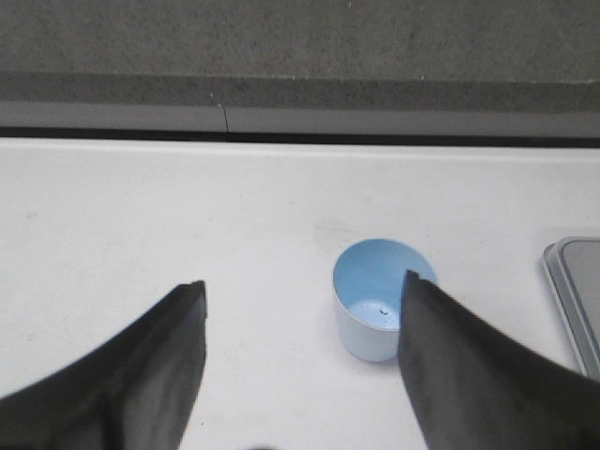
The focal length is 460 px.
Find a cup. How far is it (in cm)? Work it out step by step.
Position in the image: (369, 271)
Edge pixels: (345, 347), (401, 243)
Apparent size = √((401 - 345)² + (347 - 243)²) = 118 px
Actual size ≈ 9.7 cm
Depth = focal length · actual size / apparent size = 460 · 9.7 / 118 = 37.8 cm
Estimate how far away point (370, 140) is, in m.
0.543
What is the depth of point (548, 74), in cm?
46.5
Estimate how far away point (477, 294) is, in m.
0.413
